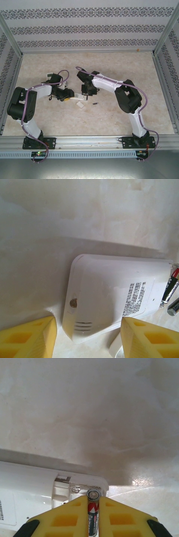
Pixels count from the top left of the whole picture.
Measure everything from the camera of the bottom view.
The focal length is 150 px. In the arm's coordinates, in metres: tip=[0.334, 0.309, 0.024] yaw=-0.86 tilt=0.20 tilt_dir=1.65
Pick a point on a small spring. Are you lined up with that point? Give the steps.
Small spring: at (76, 488)
Where the gripper would land: (97, 489)
Offset right in the picture ~ -0.012 m
Offset up in the picture ~ 0.008 m
Picture right, in the arm's axes = (cos(yaw), sin(yaw)) = (cos(-0.86), sin(-0.86)) = (0.652, -0.758)
Picture up, in the arm's axes = (-sin(yaw), cos(yaw)) = (0.758, 0.652)
Move = offset right * picture right + offset up * picture up = -0.012 * (0.652, -0.758) + 0.008 * (0.758, 0.652) = (-0.002, 0.014) m
Goal = tip + move = (0.334, 0.309) + (-0.002, 0.014) = (0.332, 0.323) m
Distance to move = sqrt((-0.002)**2 + 0.014**2) = 0.014 m
Lined up (within 0.02 m)? 0.014 < 0.02, so yes
